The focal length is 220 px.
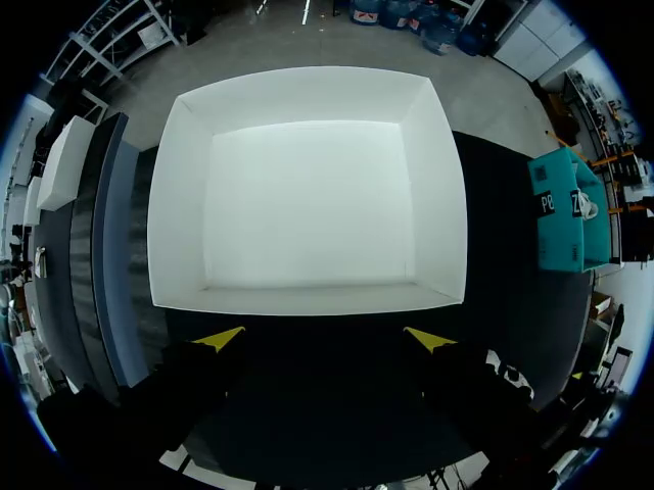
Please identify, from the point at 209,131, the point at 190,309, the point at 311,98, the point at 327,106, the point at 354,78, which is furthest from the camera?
the point at 209,131

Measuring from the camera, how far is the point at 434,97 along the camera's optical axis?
0.681ft

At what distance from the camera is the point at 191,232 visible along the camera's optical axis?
12.03 inches

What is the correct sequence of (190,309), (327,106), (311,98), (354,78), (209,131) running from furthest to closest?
(209,131)
(327,106)
(311,98)
(354,78)
(190,309)

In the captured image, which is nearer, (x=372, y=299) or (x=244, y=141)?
(x=372, y=299)

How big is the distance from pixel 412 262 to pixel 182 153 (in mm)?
419

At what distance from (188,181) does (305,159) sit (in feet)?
0.659

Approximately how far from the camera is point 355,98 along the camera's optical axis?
11.10 inches

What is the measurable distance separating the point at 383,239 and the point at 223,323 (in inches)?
12.57

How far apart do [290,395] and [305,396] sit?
2.8 centimetres

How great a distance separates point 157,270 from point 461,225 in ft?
1.229

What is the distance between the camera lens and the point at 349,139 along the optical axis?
1.136 feet

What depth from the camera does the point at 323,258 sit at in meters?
0.347

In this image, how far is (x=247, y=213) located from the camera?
1.137ft

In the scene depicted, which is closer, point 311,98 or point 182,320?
point 311,98

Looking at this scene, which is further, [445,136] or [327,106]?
[327,106]

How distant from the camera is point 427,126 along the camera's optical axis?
25.0 cm

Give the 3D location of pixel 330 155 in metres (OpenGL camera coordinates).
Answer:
(0.009, 0.162, -0.346)

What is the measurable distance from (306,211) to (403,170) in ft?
0.610

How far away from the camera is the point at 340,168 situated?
0.347 metres

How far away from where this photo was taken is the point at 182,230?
0.279 metres

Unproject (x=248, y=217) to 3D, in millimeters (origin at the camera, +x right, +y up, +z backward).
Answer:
(-129, 54, -346)

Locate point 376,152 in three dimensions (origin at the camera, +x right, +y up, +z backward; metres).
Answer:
(0.090, 0.172, -0.346)
